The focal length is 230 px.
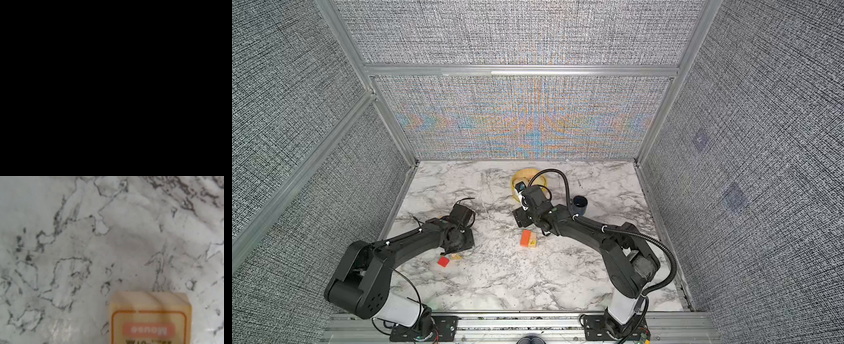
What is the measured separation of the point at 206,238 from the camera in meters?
0.092

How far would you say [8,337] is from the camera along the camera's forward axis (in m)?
0.110

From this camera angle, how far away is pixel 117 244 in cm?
9.7

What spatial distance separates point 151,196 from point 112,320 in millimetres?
48

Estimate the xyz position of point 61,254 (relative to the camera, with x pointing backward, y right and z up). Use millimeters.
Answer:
(-100, -20, 2)

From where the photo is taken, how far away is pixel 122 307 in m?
0.080

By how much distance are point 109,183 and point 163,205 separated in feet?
0.079

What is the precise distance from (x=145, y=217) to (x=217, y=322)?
0.055 meters

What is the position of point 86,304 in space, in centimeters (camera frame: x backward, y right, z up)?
(-10.3, -1.0, -1.8)

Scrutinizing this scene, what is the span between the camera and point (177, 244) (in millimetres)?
94

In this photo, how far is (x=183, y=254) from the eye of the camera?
94mm

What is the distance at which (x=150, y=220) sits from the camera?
93 millimetres

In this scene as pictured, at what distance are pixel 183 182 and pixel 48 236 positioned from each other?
60 mm

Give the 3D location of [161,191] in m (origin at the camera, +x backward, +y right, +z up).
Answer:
(-0.090, 0.021, 0.026)

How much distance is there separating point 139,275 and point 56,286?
36 mm

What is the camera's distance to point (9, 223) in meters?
0.100

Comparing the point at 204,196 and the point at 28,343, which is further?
the point at 28,343

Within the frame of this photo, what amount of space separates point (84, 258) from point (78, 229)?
0.47 inches

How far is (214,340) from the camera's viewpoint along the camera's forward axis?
10.0 cm
